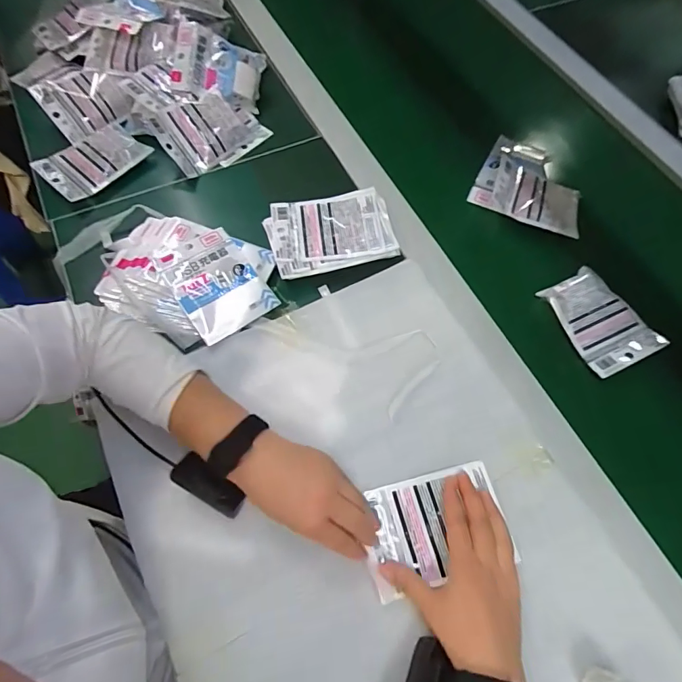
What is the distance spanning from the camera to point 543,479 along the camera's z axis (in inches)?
17.47

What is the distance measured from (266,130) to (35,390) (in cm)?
48.8

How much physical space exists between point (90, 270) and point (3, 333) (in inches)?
8.98

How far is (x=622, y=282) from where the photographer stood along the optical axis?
0.72 metres

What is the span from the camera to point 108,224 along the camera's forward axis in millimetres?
555

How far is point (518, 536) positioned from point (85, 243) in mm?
603

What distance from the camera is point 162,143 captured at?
0.59 meters

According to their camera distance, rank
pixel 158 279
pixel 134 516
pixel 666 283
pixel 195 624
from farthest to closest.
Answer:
pixel 666 283 > pixel 158 279 > pixel 134 516 > pixel 195 624

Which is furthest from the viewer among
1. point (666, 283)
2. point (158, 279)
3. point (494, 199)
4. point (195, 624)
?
point (666, 283)

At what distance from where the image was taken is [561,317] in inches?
20.90

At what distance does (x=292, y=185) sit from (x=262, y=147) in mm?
70

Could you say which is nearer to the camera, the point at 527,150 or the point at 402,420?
the point at 402,420

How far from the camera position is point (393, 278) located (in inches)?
20.63

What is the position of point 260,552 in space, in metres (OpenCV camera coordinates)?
(-0.076, 0.200, 0.408)

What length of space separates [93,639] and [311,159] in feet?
2.00

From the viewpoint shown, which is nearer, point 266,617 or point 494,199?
point 266,617

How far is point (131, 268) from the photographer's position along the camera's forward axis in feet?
1.68

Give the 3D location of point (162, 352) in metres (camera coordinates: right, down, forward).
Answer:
(-0.170, 0.011, 0.409)

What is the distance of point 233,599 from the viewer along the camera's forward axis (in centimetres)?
38.8

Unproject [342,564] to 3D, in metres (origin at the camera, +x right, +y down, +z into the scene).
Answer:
(0.001, 0.208, 0.402)

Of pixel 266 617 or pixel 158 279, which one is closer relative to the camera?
pixel 266 617

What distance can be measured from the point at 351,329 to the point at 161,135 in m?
0.38

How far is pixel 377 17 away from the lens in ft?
3.64
